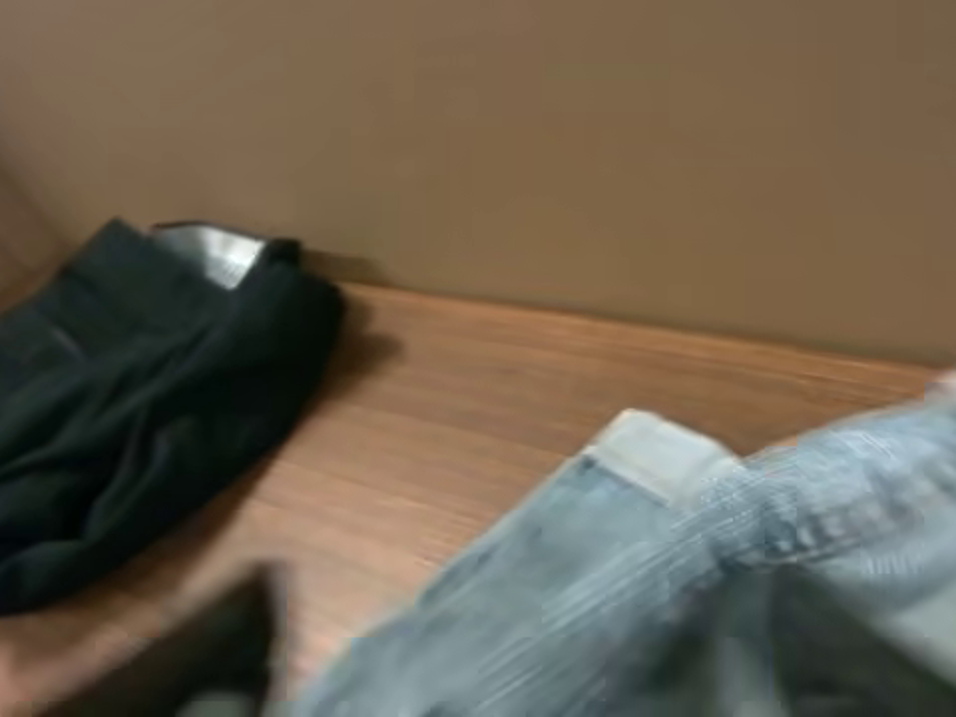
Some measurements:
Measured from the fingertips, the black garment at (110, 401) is 339 mm away.
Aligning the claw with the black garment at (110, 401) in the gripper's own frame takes 230 mm left and 94 mm down.
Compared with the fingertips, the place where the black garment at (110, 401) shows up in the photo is higher.
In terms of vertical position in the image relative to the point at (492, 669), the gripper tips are further up.
